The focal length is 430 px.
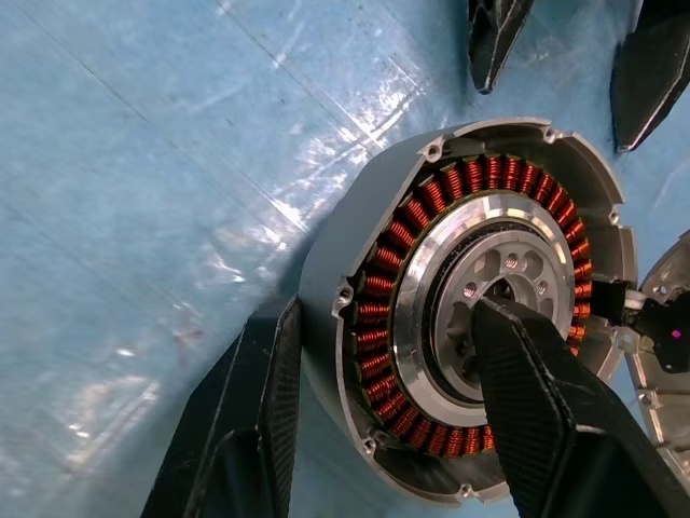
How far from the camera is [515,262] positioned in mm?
106

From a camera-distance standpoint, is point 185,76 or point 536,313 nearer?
point 536,313

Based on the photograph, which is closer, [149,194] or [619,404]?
[619,404]

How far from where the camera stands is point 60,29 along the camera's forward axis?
0.338ft

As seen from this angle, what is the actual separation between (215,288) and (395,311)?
48mm

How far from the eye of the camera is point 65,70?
0.103 metres

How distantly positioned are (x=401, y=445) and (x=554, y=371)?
50 millimetres

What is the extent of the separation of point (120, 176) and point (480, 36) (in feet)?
0.350

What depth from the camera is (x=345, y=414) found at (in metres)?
0.090

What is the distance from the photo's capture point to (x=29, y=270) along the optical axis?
0.316 feet

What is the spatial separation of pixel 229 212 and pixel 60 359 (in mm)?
53

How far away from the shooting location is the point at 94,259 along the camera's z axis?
0.101 meters

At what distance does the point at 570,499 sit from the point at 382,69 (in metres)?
0.121

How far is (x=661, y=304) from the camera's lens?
0.113 meters

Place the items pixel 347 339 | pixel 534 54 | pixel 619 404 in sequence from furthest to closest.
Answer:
pixel 534 54, pixel 347 339, pixel 619 404

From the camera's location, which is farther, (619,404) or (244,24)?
(244,24)

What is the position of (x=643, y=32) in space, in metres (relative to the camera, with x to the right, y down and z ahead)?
(0.118, -0.089, 0.163)

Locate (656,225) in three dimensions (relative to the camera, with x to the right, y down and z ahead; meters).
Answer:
(0.141, -0.016, 0.188)

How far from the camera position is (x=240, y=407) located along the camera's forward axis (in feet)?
0.210

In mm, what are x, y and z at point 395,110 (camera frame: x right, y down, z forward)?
(17, -47, 133)

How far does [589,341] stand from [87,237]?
0.145m

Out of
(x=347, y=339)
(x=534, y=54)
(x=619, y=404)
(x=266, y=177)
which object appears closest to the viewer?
(x=619, y=404)

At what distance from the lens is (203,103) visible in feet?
0.375
